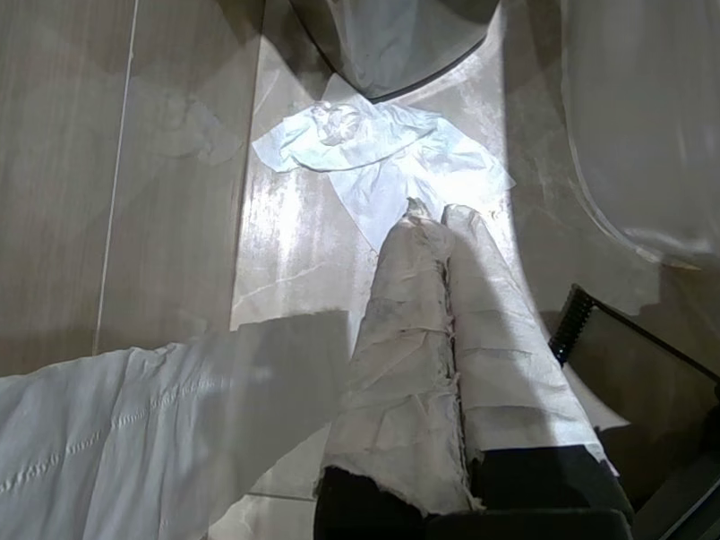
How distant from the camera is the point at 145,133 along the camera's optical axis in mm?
396

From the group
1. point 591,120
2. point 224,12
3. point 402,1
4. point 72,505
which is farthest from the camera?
point 591,120

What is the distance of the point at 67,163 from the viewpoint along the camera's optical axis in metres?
0.314

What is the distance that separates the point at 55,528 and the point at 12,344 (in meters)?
0.184

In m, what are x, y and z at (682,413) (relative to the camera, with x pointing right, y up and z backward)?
(0.346, -0.154, -0.609)

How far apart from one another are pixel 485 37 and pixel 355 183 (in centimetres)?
22.2

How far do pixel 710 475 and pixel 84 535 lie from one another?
0.418 m

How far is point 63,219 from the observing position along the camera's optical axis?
1.044 ft

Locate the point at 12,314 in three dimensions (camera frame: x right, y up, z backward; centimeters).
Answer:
(-16.9, -2.2, -28.8)

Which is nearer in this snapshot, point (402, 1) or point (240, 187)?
point (402, 1)

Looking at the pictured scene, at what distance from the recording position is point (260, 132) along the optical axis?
64.6 cm

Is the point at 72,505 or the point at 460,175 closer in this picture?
the point at 72,505

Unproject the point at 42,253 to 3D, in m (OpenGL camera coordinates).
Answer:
(-0.164, 0.008, -0.305)

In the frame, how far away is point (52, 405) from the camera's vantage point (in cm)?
13.1

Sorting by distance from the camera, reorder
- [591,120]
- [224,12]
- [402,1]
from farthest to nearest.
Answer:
[591,120]
[224,12]
[402,1]

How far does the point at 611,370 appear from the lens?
2.032ft

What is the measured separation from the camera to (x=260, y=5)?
632mm

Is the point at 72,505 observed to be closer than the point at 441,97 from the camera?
Yes

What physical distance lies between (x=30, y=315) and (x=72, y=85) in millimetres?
122

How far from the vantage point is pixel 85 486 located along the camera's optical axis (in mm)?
150

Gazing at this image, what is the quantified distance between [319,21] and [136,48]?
20.2 cm

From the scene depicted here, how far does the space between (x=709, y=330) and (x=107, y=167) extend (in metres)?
0.616

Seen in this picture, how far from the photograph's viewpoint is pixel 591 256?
632mm
